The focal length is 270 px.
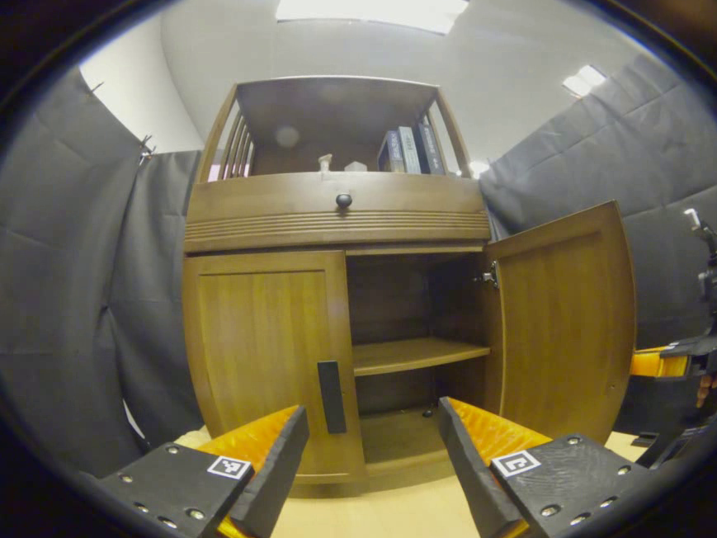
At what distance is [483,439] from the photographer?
0.256 feet

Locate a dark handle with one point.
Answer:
(332, 397)

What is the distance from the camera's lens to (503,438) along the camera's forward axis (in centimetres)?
7.4

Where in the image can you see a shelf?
(414, 355)

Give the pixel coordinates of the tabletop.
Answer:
(379,526)

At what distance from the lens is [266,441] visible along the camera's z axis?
0.085 m

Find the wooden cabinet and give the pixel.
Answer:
(336, 220)

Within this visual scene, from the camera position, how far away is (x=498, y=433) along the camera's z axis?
79 millimetres
